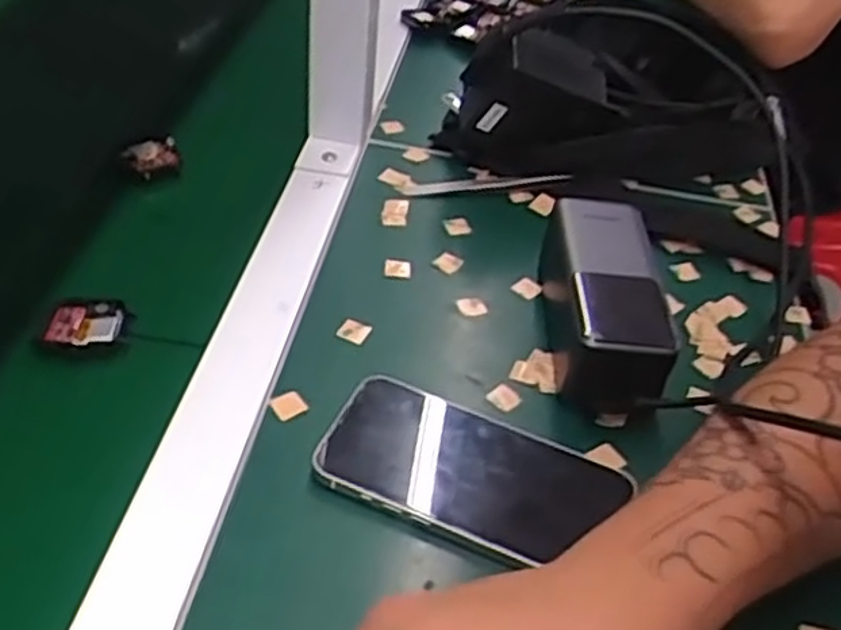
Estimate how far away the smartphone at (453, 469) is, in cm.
42.2
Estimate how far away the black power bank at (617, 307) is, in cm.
49.0
